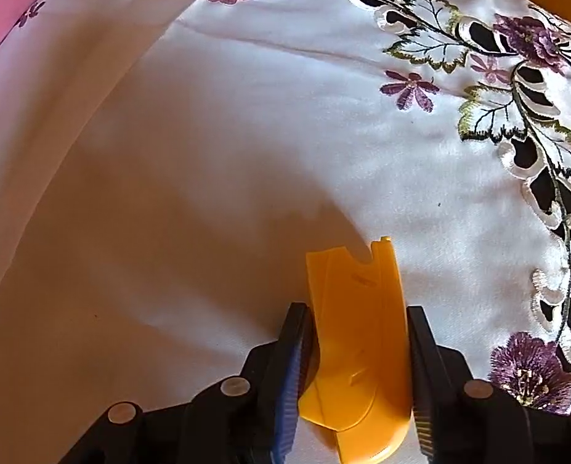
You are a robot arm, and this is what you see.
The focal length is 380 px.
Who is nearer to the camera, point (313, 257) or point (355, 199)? point (313, 257)
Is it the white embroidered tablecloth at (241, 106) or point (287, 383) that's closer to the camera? point (287, 383)
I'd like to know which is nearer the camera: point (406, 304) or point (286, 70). point (406, 304)
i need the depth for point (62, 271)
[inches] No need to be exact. 5 in
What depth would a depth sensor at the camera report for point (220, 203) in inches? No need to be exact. 6 in
